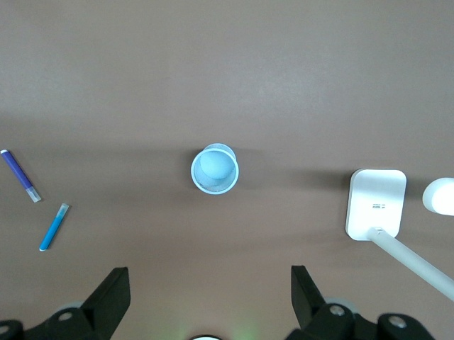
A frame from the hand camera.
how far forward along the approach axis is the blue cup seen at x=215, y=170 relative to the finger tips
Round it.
44 cm
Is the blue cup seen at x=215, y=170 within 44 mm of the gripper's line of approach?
yes
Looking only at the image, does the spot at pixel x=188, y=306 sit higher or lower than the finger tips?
lower
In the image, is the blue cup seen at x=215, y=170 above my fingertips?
yes
